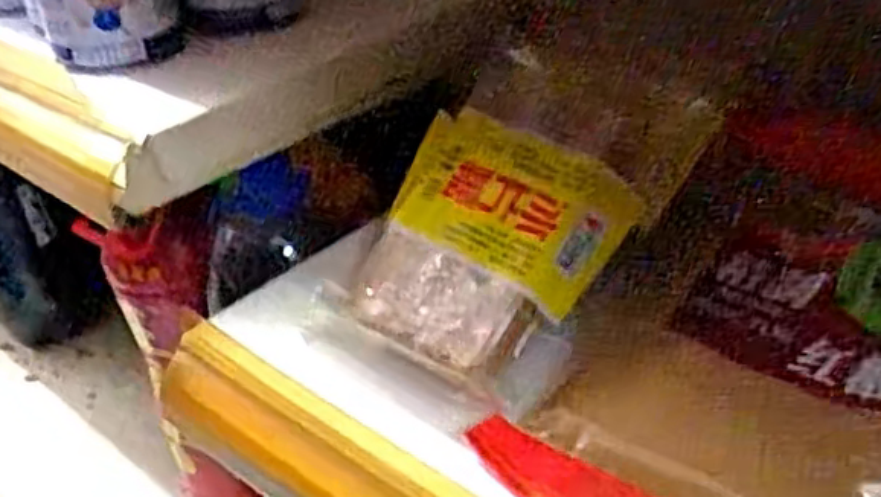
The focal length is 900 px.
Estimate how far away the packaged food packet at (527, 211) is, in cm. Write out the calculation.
Edge pixels: (651, 84), (445, 399)
Physical size ~ 16.2 cm
Apparent size = sqrt((651 - 445)**2 + (399 - 84)**2) = 376 px
Depth = focal length * physical size / apparent size = 900 * 16.2 / 376 = 38.8 cm
